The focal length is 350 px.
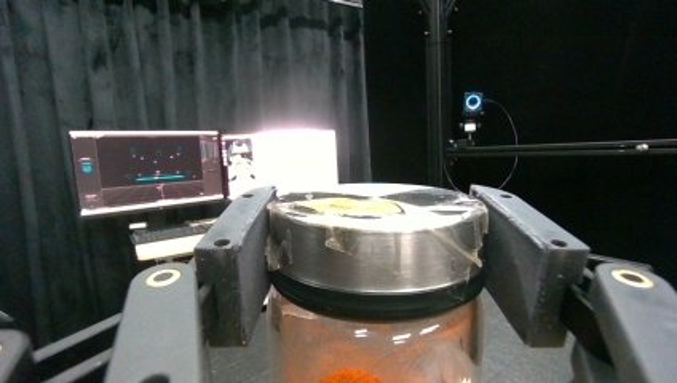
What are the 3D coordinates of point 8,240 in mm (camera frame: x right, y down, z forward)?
(-1420, 207, 1483)

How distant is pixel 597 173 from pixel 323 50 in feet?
5.709

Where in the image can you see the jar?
[376, 318]

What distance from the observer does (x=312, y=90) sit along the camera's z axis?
2.222 m

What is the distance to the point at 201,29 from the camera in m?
1.847

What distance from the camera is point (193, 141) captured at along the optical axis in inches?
64.69

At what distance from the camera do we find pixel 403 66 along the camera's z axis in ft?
4.995

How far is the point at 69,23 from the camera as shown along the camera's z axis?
1.556 metres

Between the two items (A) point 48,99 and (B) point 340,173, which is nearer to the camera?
(A) point 48,99

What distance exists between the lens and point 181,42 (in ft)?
5.900

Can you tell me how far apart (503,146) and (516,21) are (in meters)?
0.434

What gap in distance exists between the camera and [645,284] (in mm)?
63

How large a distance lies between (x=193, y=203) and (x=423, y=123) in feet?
3.699

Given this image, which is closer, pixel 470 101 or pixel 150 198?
pixel 470 101

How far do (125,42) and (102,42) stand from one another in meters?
0.093

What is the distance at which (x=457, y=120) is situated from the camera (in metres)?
1.418

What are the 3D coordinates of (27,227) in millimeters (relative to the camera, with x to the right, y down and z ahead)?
(-1365, 155, 1511)

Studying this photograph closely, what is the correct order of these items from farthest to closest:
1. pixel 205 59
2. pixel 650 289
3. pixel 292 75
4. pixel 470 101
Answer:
pixel 292 75 → pixel 205 59 → pixel 470 101 → pixel 650 289
